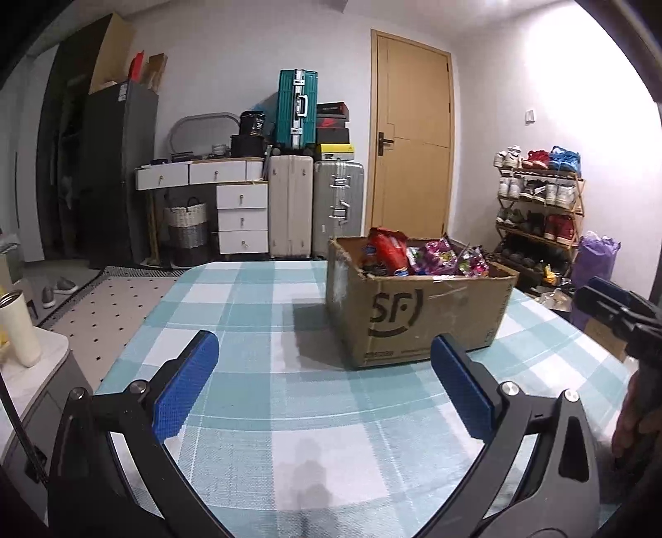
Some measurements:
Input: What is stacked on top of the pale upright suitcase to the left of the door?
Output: A teal suitcase
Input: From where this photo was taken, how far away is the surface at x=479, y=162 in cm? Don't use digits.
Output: two hundred six centimetres
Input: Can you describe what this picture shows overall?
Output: A table with a checked cloth fills the foreground, and an open cardboard box of brightly wrapped snacks sits on it between the gripper's dark jaws. Behind it is a room with pale walls, a closed door, stacked suitcases, white drawers and a rack full of shoes.
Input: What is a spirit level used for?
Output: It is used to check whether a surface is perfectly horizontal or vertical.
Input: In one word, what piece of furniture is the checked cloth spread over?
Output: Table
